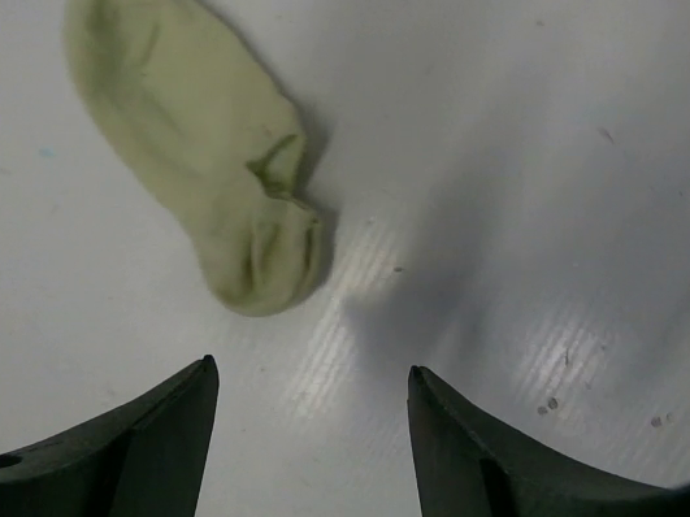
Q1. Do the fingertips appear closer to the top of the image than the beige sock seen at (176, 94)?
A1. No.

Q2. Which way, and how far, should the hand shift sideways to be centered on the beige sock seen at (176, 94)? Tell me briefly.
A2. Should be 6.5 cm to the left.

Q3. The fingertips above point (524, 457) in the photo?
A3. Yes.

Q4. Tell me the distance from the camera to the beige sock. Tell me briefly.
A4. 22.5 cm.

